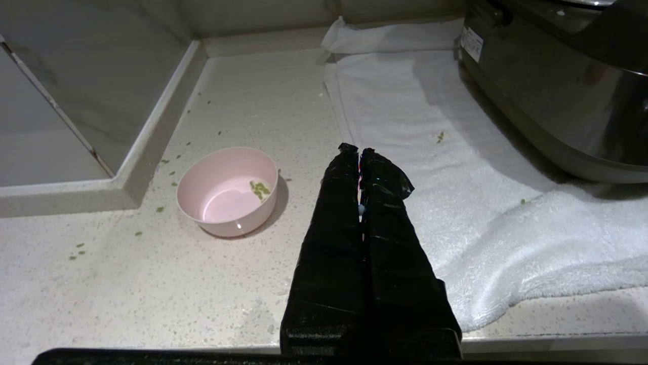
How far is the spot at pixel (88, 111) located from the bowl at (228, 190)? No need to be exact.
18 centimeters
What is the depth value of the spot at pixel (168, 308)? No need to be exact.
34 centimeters
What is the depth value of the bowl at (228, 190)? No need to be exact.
43 centimeters
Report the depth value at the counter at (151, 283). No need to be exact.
36 centimeters
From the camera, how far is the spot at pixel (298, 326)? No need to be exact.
7 centimeters
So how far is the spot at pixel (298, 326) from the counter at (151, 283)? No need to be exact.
35 centimeters
